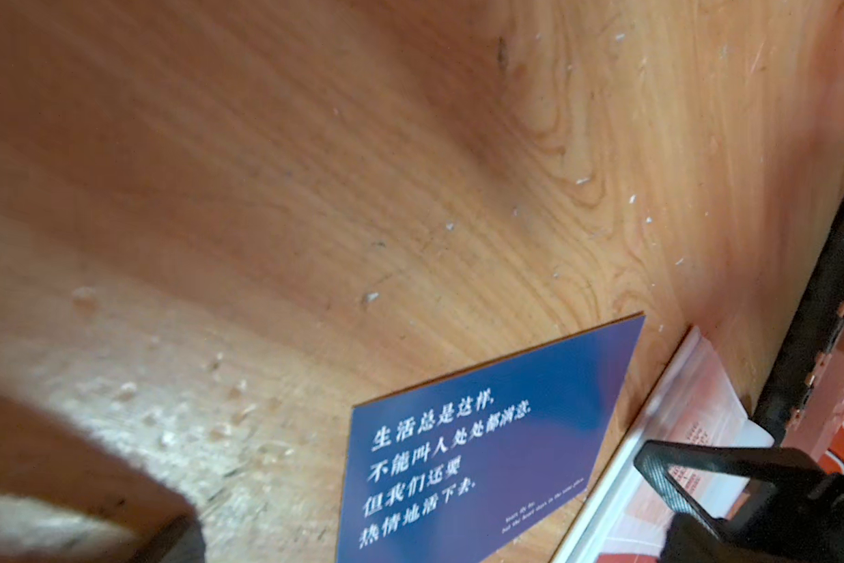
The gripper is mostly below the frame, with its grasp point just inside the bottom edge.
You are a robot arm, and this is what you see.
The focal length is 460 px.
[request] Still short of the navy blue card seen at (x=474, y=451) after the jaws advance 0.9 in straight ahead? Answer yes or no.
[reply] yes
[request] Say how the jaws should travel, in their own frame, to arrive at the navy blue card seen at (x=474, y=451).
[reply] right: 0.6 in, then down: 1.1 in, then forward: 1.9 in
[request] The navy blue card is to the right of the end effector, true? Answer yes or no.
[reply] yes
